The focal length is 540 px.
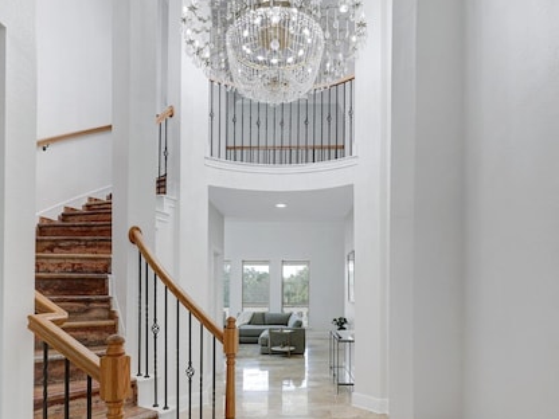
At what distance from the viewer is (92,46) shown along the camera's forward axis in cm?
703

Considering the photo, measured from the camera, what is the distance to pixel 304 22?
477 cm

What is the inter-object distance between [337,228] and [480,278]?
36.1 ft

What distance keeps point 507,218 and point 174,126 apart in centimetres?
409

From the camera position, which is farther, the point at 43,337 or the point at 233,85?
the point at 233,85

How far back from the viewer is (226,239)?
1468 centimetres

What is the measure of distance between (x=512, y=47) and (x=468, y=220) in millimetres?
1171

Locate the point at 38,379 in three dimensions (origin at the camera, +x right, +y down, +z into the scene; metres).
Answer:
(-1.48, 1.04, 3.19)

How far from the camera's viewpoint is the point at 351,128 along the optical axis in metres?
7.73

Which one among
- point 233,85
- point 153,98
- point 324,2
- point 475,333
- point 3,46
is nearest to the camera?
point 3,46

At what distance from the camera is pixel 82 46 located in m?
6.79

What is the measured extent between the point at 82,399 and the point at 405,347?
2266mm

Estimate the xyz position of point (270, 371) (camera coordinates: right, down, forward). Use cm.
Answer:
(-14, 257, 846)

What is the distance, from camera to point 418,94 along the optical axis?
13.0 feet

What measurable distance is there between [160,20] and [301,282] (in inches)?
332

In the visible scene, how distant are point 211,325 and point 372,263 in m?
3.02

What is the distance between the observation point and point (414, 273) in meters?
3.89

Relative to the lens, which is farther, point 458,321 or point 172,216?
point 172,216

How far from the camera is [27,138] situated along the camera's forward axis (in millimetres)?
2333

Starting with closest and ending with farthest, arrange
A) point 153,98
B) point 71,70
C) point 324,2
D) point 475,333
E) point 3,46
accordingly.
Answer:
point 3,46, point 475,333, point 153,98, point 71,70, point 324,2

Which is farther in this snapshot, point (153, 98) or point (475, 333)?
point (153, 98)

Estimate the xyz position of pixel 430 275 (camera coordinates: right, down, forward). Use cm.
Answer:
(106, 47, 388)

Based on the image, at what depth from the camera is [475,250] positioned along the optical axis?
3660 mm
